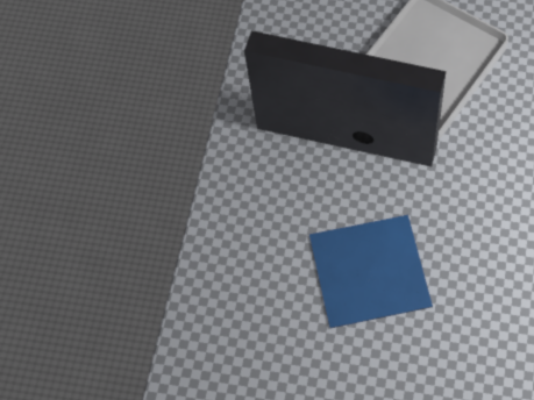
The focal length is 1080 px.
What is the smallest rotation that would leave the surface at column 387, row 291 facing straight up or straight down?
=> 0°
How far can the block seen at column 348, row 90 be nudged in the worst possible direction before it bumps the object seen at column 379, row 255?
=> 6.4cm
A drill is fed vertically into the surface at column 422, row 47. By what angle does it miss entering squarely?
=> 0°
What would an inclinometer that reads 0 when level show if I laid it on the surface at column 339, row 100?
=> 90°
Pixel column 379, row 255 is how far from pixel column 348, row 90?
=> 17.6cm
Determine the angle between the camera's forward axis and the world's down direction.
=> 28°
